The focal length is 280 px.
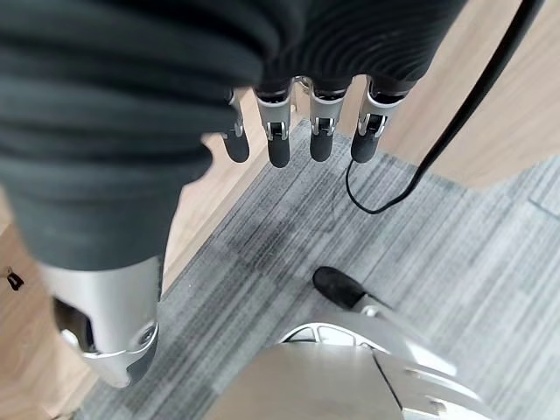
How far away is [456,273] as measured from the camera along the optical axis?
0.580 meters

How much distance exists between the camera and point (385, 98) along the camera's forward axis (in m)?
0.117

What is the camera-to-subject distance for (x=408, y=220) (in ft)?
1.989

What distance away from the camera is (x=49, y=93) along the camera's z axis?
39 millimetres

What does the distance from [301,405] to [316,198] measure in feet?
1.674

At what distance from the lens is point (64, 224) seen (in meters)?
0.060

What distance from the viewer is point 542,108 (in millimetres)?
348

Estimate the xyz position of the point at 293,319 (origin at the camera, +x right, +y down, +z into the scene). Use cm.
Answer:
(5.4, 21.1, 58.5)

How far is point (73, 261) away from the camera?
6.8 cm

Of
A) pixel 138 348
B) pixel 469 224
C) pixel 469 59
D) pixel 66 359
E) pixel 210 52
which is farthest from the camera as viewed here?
pixel 469 224

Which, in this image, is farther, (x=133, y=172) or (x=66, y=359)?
(x=66, y=359)

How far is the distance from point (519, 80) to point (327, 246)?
39.6 centimetres

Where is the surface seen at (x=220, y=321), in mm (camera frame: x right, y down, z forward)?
(-104, 217, 591)

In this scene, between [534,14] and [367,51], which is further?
[534,14]

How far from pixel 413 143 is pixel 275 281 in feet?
1.287

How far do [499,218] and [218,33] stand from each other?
74.4 cm

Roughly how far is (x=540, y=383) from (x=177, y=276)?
77.3cm

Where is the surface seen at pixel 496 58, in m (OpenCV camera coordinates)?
(0.137, -0.098, 0.165)

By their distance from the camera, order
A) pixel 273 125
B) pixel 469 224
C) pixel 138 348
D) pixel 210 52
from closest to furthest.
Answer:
pixel 210 52 → pixel 138 348 → pixel 273 125 → pixel 469 224

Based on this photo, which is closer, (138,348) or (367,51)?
(367,51)

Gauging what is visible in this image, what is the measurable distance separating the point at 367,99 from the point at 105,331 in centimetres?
13.8

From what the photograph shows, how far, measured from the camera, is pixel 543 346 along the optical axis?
54.5 centimetres

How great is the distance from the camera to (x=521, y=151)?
424mm
